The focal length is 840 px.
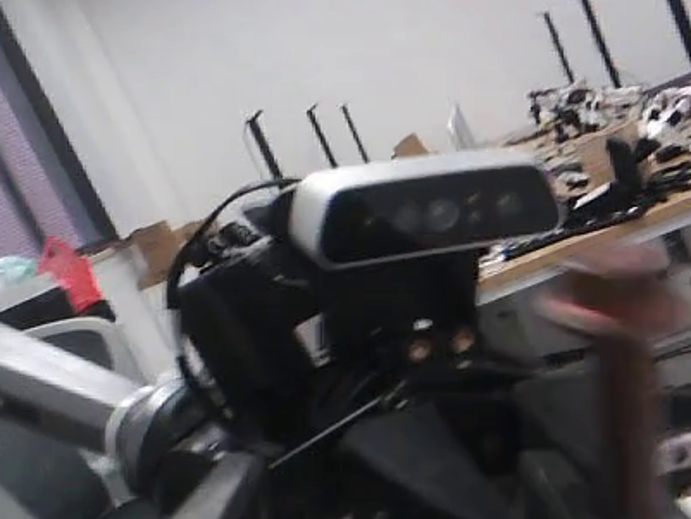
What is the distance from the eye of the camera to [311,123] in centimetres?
460.7

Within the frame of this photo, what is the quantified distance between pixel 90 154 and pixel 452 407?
4.795m

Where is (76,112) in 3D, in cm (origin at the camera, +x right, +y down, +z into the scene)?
(-146.2, -79.8, 474.4)

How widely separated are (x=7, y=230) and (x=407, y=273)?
3962mm

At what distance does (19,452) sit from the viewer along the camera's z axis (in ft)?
7.495

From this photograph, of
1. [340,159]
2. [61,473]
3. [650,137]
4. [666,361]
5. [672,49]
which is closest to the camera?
[650,137]

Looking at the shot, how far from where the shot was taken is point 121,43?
481.1 cm

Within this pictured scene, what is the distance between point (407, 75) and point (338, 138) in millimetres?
507

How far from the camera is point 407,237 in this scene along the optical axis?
235 mm

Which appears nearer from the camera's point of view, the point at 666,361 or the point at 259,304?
the point at 259,304

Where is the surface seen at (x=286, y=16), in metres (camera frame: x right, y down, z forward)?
(-0.312, -1.307, 4.614)

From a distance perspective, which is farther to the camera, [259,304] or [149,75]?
[149,75]

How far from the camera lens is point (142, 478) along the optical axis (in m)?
0.342

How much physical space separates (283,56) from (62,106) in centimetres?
122.4

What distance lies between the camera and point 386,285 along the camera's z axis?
243 mm

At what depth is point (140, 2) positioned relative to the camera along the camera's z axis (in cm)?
475.3

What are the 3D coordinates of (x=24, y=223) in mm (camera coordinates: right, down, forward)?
(-1472, -165, 4007)

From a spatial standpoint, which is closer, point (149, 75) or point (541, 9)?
point (541, 9)

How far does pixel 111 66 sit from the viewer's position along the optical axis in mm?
4839

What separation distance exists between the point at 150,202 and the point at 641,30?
9.164ft

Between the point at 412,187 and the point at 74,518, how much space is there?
237.3 cm

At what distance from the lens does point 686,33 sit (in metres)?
1.987

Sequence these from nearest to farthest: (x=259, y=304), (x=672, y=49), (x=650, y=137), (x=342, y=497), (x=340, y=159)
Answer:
(x=342, y=497) → (x=259, y=304) → (x=650, y=137) → (x=672, y=49) → (x=340, y=159)
